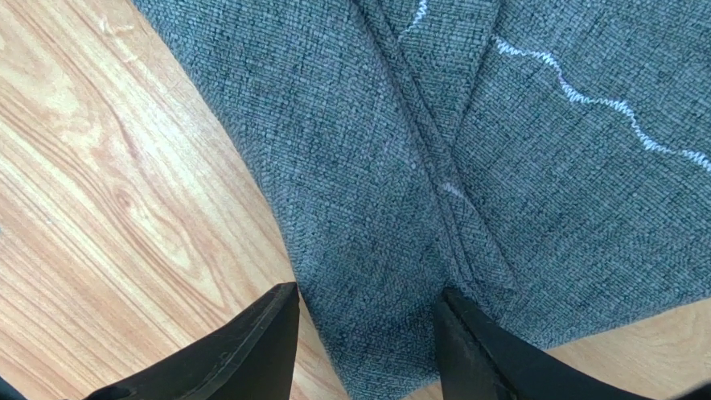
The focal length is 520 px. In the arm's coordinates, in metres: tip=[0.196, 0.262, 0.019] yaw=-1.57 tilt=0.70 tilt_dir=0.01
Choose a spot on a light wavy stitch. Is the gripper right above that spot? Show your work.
Light wavy stitch: at (506, 49)
Where the gripper would land: (367, 299)
Gap right in the image: about 0.037 m
Gap up in the image: about 0.068 m
Image right, in the arm's axes = (cos(yaw), sin(yaw)) = (cos(-1.57), sin(-1.57)) = (0.001, -1.000)
Image up, in the arm's axes = (-sin(yaw), cos(yaw)) = (1.000, 0.001)
Move = gap right * image right + gap up * image up = 0.037 * (0.001, -1.000) + 0.068 * (1.000, 0.001) = (0.068, -0.037) m
Target = tip + move = (0.196, 0.262) + (0.068, -0.037) = (0.264, 0.225) m
Distance to move = sqrt(0.068^2 + (-0.037)^2) = 0.077 m
Lined up (within 0.02 m)? 0.077 >= 0.02, so no
